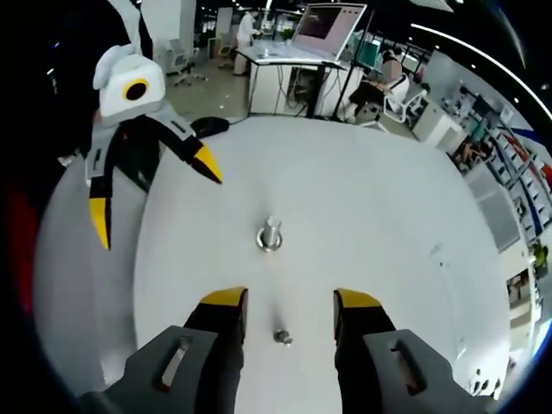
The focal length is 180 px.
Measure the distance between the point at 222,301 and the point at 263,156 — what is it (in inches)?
13.02

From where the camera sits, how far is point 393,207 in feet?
1.158

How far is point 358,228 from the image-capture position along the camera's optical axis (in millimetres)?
309

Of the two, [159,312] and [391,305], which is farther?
[391,305]

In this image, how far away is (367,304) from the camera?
7.8cm

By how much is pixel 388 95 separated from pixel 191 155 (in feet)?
7.017

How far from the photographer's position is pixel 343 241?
0.289 meters

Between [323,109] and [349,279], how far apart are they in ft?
6.755

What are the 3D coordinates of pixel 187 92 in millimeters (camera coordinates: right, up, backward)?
(-1614, 1985, -2285)

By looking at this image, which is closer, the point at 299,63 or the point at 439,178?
the point at 299,63

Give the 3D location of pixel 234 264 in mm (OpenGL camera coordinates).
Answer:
(-70, -76, -244)

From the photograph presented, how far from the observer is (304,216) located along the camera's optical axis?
0.305m

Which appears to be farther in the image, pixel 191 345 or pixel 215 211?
pixel 215 211

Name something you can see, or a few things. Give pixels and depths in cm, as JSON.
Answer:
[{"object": "large bolt", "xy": [270, 235], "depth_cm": 23.7}, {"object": "small bolt", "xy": [281, 336], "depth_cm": 18.4}]

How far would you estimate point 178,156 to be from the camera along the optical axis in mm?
192

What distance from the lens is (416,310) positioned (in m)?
0.229

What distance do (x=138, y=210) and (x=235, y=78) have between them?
358.3 centimetres

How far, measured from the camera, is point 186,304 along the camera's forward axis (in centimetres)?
20.0
